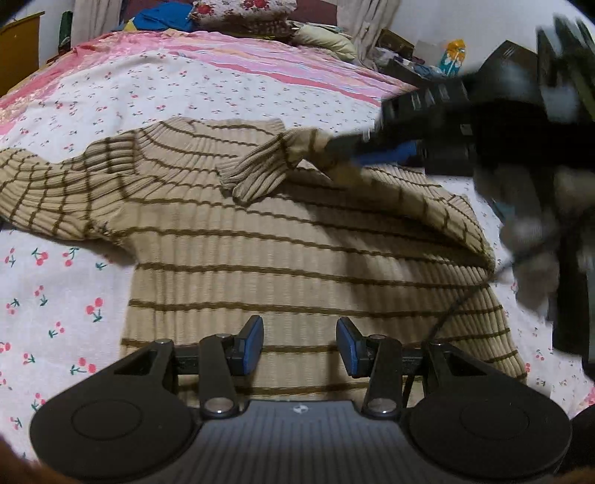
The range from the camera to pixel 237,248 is 19.0 centimeters.
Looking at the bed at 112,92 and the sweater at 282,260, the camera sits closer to the sweater.
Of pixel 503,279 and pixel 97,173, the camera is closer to pixel 97,173.
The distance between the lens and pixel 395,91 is 80.5 centimeters.
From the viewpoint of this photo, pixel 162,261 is 16.7 centimeters away.
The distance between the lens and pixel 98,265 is 15.9 centimeters.
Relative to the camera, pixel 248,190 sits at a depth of 21.6 centimeters.
